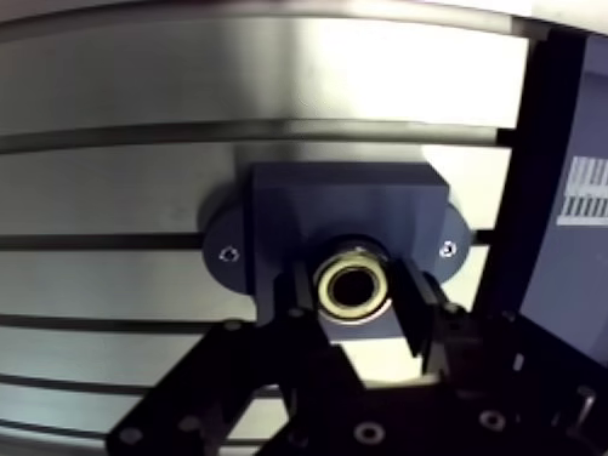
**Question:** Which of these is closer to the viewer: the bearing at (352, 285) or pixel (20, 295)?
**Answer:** the bearing at (352, 285)

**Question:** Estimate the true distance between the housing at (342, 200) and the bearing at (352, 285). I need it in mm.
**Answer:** 34 millimetres

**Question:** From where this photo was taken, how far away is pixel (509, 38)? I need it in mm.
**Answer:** 168 millimetres

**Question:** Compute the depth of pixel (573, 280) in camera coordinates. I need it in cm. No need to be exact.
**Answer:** 22 centimetres

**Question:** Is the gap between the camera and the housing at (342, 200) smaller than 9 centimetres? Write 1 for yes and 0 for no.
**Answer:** 0

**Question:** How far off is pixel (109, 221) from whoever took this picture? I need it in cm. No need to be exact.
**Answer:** 19 centimetres

